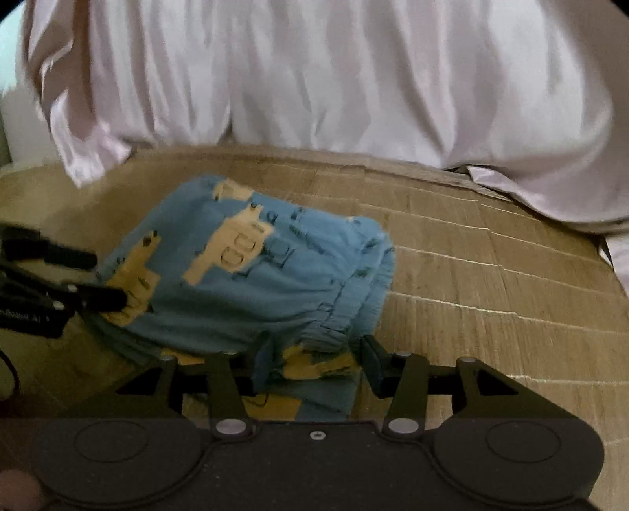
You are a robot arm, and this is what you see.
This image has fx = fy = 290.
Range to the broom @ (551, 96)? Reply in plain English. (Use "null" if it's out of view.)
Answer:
null
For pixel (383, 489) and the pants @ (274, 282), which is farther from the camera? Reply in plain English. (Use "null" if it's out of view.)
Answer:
The pants @ (274, 282), by depth.
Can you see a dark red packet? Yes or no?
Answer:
no
